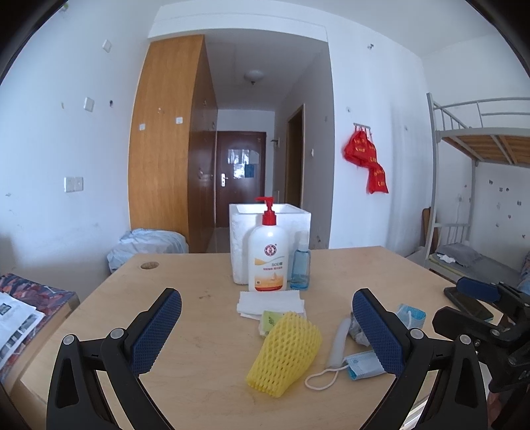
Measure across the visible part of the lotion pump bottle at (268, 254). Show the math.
Actual span ~ 18.5 cm
Edge pixels: (268, 196), (268, 291)
Span in the image = 291 - 196 = 95 px
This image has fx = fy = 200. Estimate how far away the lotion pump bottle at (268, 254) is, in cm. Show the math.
Depth = focal length * actual span / span in the image = 200 * 18.5 / 95 = 38.9 cm
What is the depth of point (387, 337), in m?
0.068
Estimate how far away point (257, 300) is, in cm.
36.5
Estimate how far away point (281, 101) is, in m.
3.279
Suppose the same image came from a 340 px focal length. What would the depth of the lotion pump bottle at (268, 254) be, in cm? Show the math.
Depth = focal length * actual span / span in the image = 340 * 18.5 / 95 = 66.2 cm
